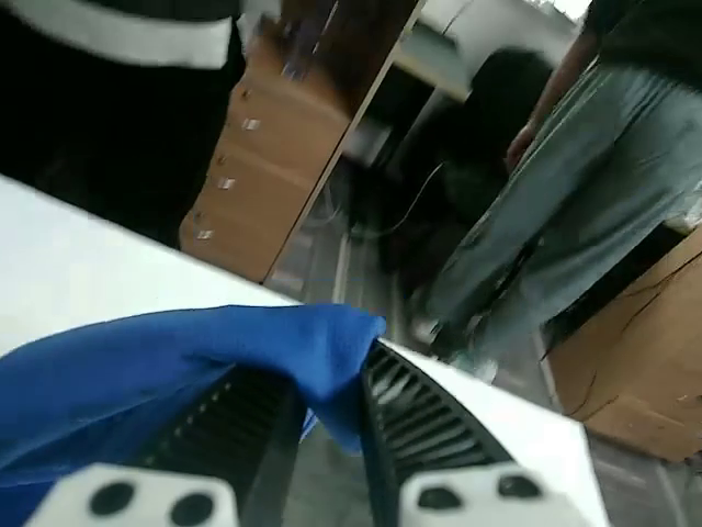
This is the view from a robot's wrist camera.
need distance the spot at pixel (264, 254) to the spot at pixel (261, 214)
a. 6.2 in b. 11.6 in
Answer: a.
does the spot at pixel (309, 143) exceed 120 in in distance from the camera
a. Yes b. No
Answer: b.
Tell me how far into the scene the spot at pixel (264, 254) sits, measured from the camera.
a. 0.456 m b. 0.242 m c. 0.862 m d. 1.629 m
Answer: d.
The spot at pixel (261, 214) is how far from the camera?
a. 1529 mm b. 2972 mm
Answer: a.
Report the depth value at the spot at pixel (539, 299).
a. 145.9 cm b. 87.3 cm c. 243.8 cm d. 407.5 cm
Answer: a.
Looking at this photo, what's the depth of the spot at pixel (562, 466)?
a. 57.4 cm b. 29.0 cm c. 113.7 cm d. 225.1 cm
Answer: a.
